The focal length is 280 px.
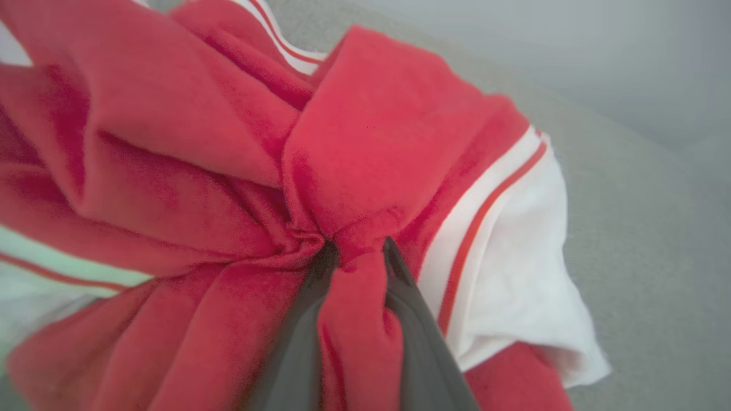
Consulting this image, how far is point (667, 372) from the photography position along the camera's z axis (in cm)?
18.8

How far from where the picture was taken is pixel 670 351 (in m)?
0.195
